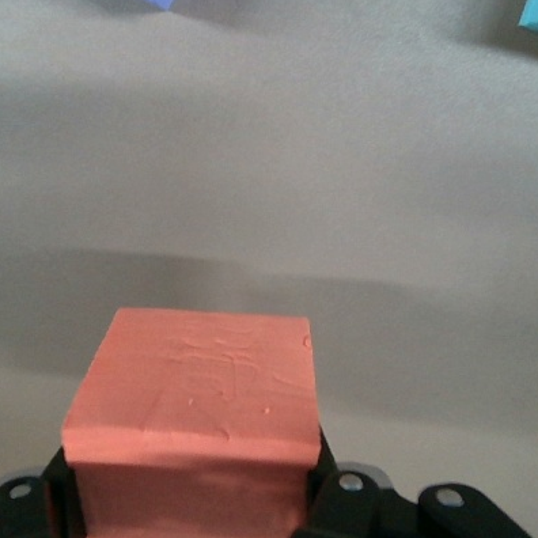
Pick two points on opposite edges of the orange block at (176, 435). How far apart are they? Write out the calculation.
True span ≈ 5.8 cm
Endpoints: (63, 435), (318, 435)
Span in pixels = 318 − 63 = 255 px
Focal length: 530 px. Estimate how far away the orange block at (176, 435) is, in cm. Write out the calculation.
Distance from the camera = focal length × true span ÷ span in pixels = 530 × 5.8 ÷ 255 = 12.1 cm
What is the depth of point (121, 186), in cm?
24.3
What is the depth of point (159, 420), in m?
0.12
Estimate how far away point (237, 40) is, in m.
0.22
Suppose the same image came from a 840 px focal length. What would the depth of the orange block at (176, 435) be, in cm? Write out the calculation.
Distance from the camera = focal length × true span ÷ span in pixels = 840 × 5.8 ÷ 255 = 19.1 cm
